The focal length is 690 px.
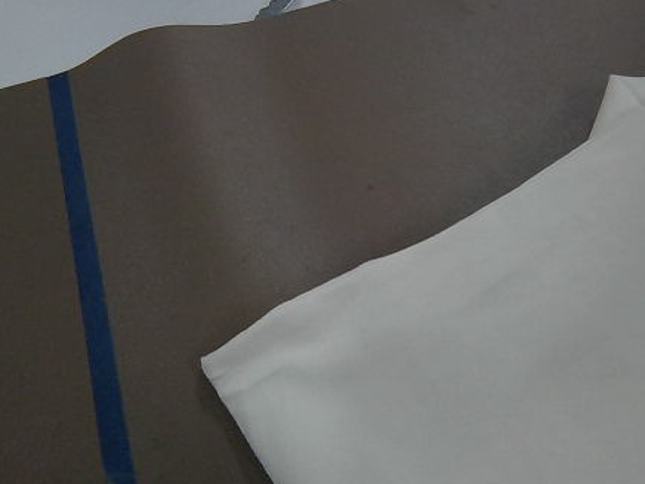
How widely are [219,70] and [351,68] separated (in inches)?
2.50

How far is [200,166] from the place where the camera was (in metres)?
0.306

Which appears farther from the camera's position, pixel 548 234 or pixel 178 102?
pixel 178 102

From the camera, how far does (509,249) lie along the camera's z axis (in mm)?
273

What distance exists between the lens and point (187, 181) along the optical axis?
30.2 cm

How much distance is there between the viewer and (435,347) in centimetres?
25.5

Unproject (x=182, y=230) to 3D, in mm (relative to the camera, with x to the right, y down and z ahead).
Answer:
(-58, -5, 290)

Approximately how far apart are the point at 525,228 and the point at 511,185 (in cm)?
2.2

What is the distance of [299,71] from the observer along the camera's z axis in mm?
330

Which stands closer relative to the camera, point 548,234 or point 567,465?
point 567,465

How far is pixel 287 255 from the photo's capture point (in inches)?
11.02

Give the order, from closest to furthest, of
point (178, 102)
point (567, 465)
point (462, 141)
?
point (567, 465), point (462, 141), point (178, 102)

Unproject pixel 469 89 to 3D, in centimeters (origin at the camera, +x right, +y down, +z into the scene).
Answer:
(6.8, -7.1, 31.7)

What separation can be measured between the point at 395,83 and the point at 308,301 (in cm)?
11.9

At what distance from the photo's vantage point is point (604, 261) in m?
0.267

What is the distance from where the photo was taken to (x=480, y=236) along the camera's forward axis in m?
0.277

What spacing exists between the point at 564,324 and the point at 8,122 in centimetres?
26.3

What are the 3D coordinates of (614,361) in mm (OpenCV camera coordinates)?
(106, 43, 246)

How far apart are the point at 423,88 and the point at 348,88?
0.116 ft

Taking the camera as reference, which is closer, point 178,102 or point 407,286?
point 407,286

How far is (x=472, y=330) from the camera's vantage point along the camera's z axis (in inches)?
10.13

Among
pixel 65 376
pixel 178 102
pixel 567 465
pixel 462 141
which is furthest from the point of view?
pixel 178 102

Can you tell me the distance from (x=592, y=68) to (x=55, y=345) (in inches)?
10.37
